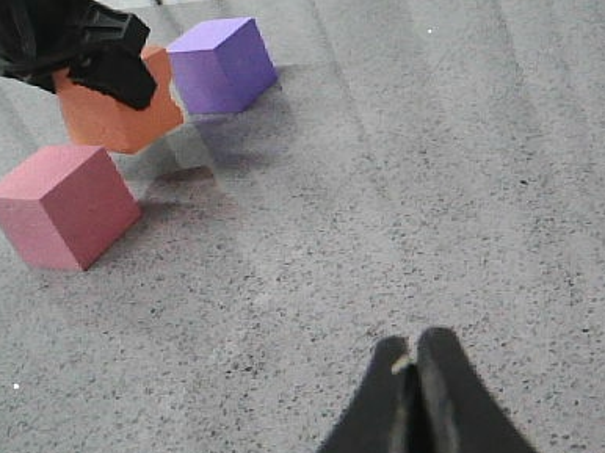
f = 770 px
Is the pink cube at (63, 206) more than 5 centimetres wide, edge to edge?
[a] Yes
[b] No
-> [a] Yes
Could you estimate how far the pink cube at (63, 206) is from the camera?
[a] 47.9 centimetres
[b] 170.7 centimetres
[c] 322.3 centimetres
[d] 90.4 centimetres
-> [a] 47.9 centimetres
